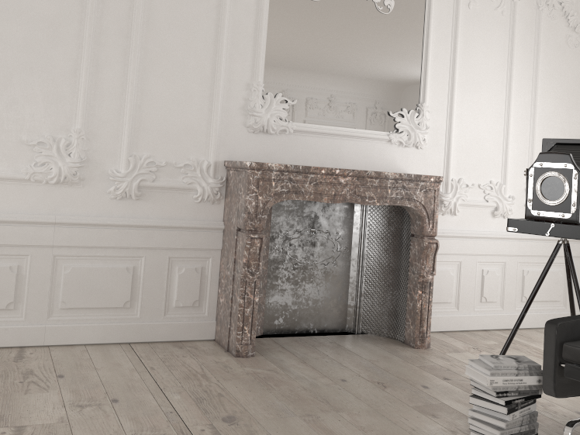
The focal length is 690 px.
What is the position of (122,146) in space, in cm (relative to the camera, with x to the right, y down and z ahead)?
(-110, -47, 450)

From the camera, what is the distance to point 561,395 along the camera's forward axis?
3.27 meters

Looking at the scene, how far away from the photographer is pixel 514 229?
3964mm

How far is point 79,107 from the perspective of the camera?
4372mm

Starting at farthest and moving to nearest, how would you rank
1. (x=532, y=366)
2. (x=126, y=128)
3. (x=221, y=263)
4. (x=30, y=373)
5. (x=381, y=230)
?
(x=381, y=230), (x=221, y=263), (x=126, y=128), (x=30, y=373), (x=532, y=366)

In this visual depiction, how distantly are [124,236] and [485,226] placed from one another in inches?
117

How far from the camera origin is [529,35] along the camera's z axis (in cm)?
576

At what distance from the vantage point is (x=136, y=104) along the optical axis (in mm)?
4522

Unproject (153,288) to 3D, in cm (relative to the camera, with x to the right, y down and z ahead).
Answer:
(-91, 46, 468)

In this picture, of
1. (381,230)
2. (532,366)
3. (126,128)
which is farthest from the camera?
(381,230)

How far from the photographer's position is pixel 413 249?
5055 mm

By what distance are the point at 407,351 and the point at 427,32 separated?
2457 mm

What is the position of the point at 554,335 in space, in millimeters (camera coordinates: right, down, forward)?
(1221, 541, 3222)

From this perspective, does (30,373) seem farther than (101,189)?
No

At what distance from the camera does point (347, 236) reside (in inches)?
211

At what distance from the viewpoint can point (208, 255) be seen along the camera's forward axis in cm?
481

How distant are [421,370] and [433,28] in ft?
8.72

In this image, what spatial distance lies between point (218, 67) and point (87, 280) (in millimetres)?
1649

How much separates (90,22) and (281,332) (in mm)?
2570

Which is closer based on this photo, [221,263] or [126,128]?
[126,128]

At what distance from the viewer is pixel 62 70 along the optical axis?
4.32 meters

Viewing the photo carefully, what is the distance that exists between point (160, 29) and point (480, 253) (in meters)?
3.13

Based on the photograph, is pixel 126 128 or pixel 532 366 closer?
pixel 532 366
